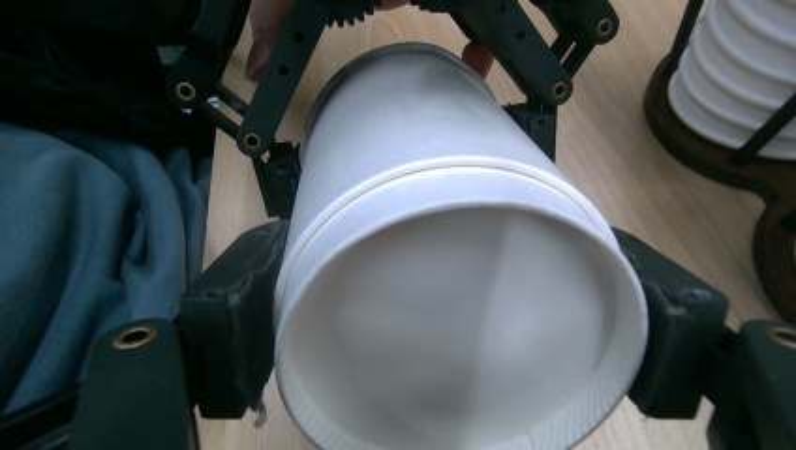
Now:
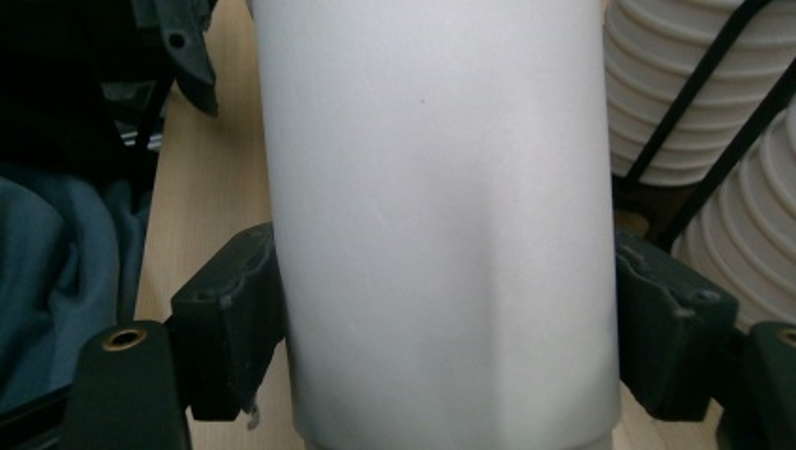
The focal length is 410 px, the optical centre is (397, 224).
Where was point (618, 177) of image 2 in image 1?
[729, 148]
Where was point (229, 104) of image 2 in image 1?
hidden
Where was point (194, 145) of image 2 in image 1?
hidden
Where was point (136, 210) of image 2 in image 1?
[196, 179]
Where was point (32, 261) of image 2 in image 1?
[104, 232]
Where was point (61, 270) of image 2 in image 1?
[130, 240]
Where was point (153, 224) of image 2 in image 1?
[213, 194]
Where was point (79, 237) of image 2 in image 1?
[145, 206]
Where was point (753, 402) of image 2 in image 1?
on the gripper
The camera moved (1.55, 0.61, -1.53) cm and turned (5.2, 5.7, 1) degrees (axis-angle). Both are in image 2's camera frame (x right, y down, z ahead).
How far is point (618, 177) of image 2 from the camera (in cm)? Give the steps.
Match in image 1: (729, 148)
Lens distortion: small
With the camera's turn undone = (729, 148) rotated by (-5.2, -5.7, -1) degrees = (662, 185)
Disparity in x = 662 - 618 = 44 px
Pixels from centre = 662 - 397 = 265 px
Depth = (focal length * move right - pixels from centre * move ahead) / disparity = (410 * 1.55 - 265 * (-1.53)) / 44 = (635.5 - (-405.45)) / 44 = 1040.95 / 44 = 23.7 cm
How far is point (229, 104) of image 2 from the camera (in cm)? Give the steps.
Match in image 1: hidden, so can't triangulate
Estimated depth ~ 31.9 cm
